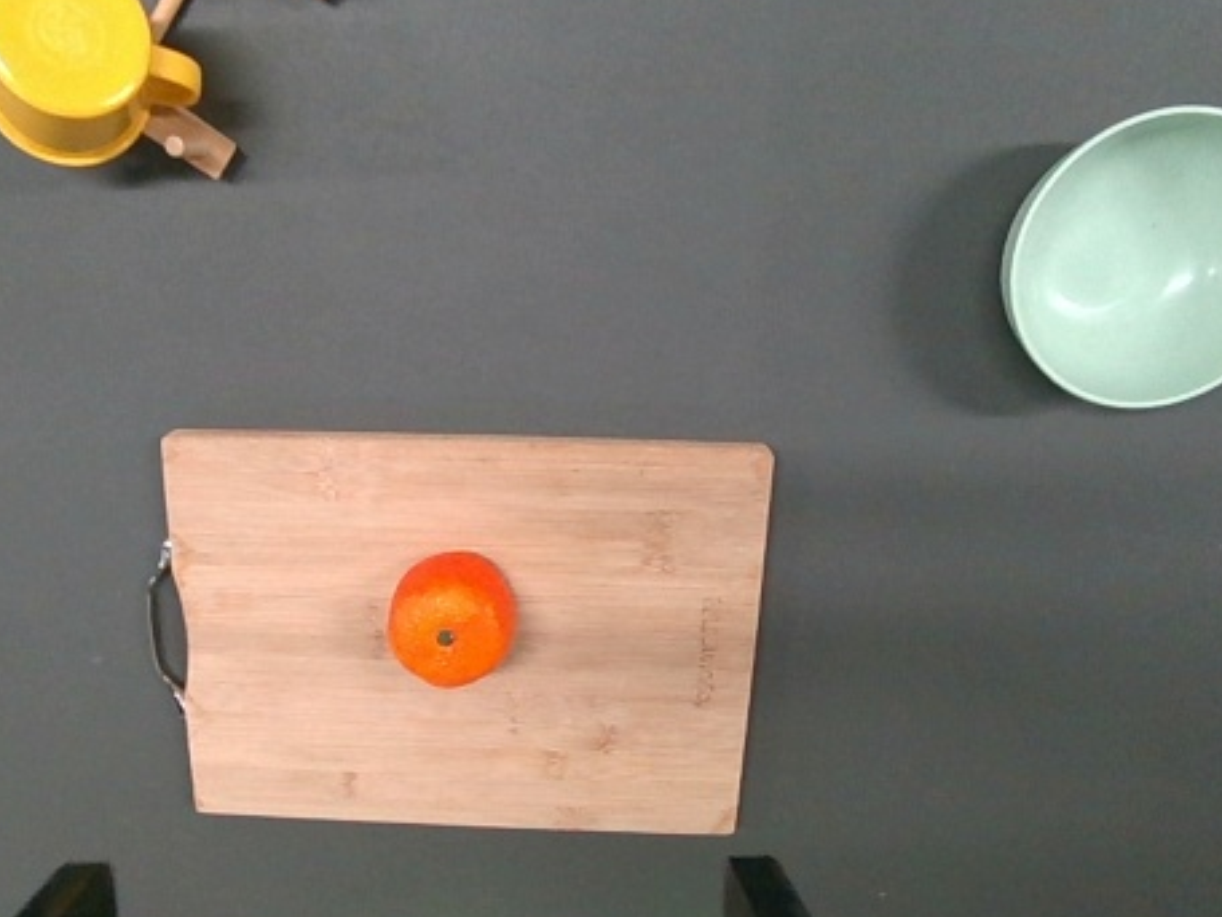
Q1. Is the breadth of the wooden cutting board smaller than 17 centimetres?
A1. no

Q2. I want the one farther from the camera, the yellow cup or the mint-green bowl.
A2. the mint-green bowl

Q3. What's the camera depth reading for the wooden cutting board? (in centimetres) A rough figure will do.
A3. around 59 centimetres

